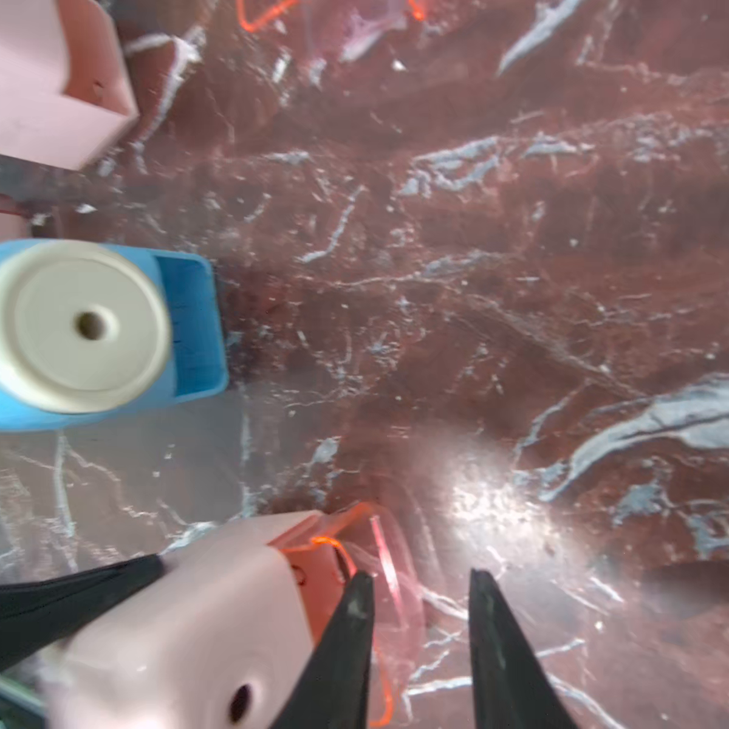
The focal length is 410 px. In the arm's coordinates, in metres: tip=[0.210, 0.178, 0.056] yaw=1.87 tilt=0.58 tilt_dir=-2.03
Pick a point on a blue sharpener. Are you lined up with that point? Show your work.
Blue sharpener: at (47, 335)
Going straight down, the gripper lands at: (483, 509)
Offset right in the image ≈ -0.105 m
Offset up in the image ≈ 0.053 m
Image right, in the arm's axes = (cos(yaw), sin(yaw)) = (cos(1.87), sin(1.87)) = (-0.295, 0.956)
Image up, in the arm's axes = (-sin(yaw), cos(yaw)) = (-0.956, -0.295)
Move = offset right * image right + offset up * image up = -0.105 * (-0.295, 0.956) + 0.053 * (-0.956, -0.295) = (-0.020, -0.116) m
New position = tip + move = (0.210, 0.178) + (-0.020, -0.116) = (0.190, 0.062) m
Length of the move = sqrt((-0.020)^2 + (-0.116)^2) = 0.118 m
Lined up (within 0.02 m)? 0.118 >= 0.02, so no
